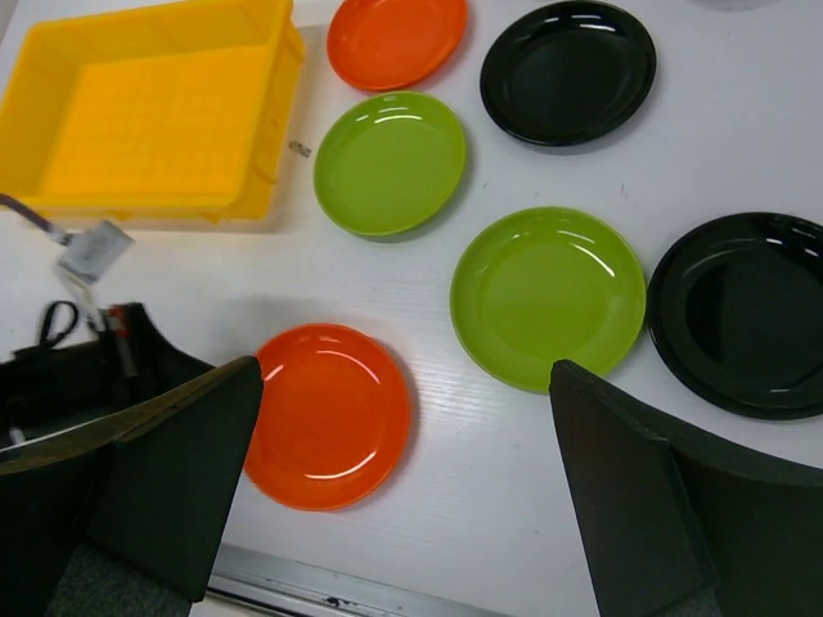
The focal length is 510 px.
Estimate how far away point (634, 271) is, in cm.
38.4
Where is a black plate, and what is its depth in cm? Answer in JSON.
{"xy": [567, 73], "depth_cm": 45.5}
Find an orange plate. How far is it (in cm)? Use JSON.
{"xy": [329, 436], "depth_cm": 42.9}
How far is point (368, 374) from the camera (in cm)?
43.3
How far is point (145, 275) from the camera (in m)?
0.54
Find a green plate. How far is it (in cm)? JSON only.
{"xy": [547, 286], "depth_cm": 41.3}
